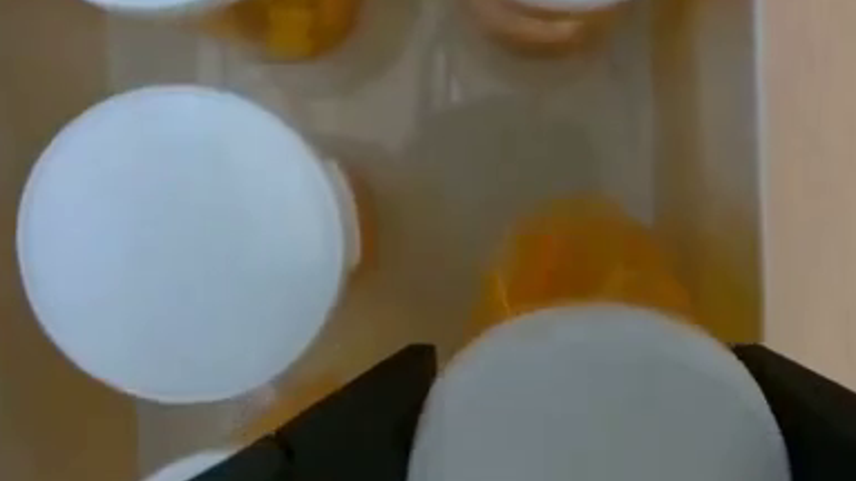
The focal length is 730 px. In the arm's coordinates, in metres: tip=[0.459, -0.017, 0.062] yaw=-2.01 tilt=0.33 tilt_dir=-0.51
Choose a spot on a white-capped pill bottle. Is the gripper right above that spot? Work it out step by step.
White-capped pill bottle: pixel (600, 461)
Going straight down, the gripper lands at: (590, 377)
Error right in the image: about -0.002 m
Error up in the image: about -0.002 m
Image right, in the arm's axes = (cos(yaw), sin(yaw)) = (cos(-2.01), sin(-2.01)) = (-0.425, -0.905)
Image up, in the arm's axes = (-sin(yaw), cos(yaw)) = (0.905, -0.425)
Move = error right * image right + error up * image up = -0.002 * (-0.425, -0.905) + (-0.002) * (0.905, -0.425) = (-0.001, 0.003) m
Target = tip + move = (0.459, -0.017) + (-0.001, 0.003) = (0.458, -0.014) m
Distance to move = sqrt((-0.001)^2 + 0.003^2) = 0.003 m
Lined up (within 0.02 m)? 0.003 < 0.02, so yes
